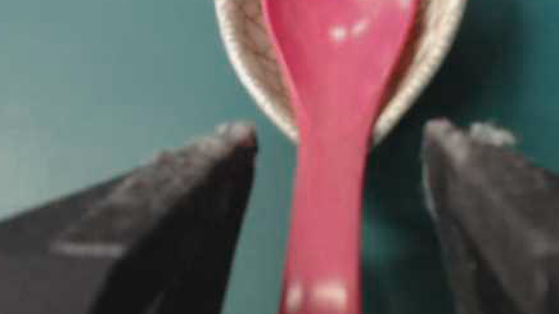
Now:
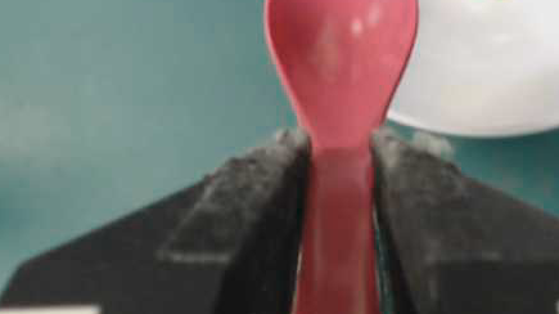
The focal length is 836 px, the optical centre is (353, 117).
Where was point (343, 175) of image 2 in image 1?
moved
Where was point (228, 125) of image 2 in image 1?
out of view
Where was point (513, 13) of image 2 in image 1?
out of view
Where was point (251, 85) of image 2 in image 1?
out of view
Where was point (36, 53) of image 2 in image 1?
out of view
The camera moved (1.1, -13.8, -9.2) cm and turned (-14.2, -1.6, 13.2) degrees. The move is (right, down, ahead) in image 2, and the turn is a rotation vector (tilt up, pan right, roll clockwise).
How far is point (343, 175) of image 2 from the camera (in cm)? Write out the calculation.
Same point in image 1: it moved, so can't triangulate
Estimated depth: about 16.1 cm
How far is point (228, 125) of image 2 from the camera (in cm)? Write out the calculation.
Same point in image 1: out of view, so can't triangulate
Estimated depth: about 32.0 cm
